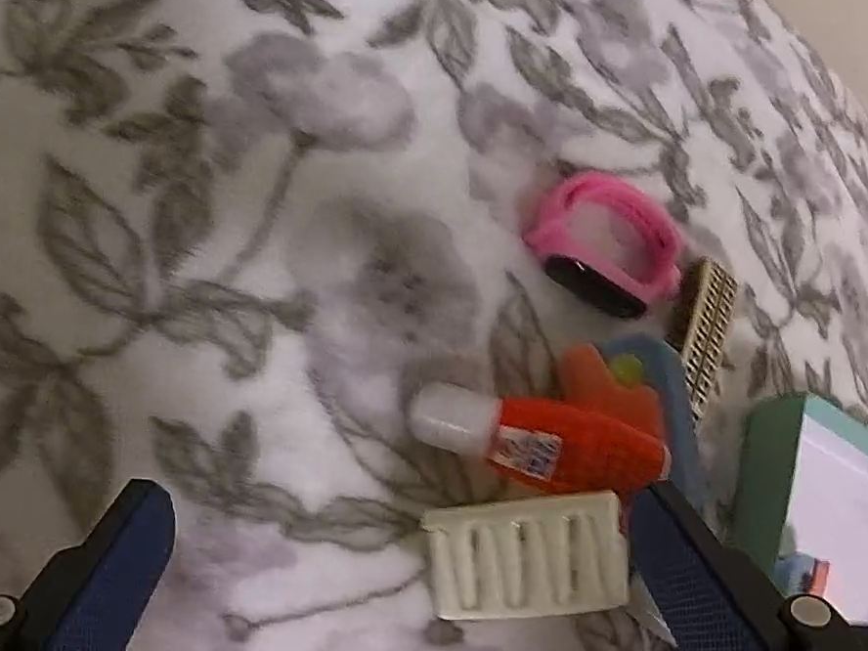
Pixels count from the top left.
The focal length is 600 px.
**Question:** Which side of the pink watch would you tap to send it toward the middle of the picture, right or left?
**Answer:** right

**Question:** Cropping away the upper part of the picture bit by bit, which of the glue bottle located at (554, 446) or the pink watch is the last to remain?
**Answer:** the glue bottle

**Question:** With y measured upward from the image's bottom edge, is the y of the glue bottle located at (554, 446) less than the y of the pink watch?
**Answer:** yes

